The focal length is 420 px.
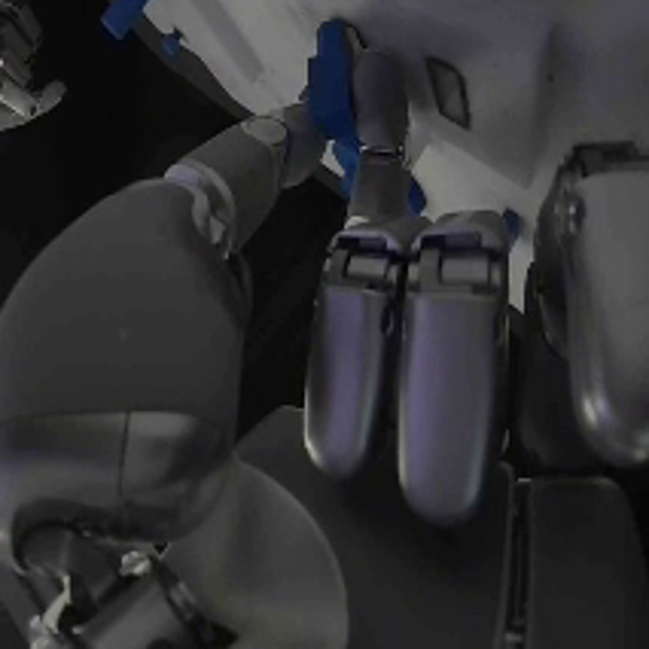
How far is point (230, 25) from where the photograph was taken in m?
0.200

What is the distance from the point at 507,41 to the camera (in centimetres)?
7.2

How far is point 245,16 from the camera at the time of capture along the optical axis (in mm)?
182

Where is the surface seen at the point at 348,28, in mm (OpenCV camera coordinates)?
(8, -70, 109)

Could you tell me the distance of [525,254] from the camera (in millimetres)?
172

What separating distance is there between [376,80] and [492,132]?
3.6 centimetres

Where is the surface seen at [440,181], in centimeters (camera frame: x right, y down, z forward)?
(5.4, -5.1, 18.2)

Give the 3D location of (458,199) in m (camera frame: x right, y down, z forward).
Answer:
(0.063, -0.044, 0.184)

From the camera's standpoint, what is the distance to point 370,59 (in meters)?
0.109

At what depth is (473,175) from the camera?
152 mm

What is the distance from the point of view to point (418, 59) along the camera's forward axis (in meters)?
0.098

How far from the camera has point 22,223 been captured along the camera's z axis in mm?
1049

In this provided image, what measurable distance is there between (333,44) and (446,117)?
39 mm

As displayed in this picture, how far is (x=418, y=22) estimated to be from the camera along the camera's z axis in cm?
8.6

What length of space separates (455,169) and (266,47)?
113 mm

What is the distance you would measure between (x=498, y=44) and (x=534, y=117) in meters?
0.019

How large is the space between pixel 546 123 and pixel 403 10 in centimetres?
4.5
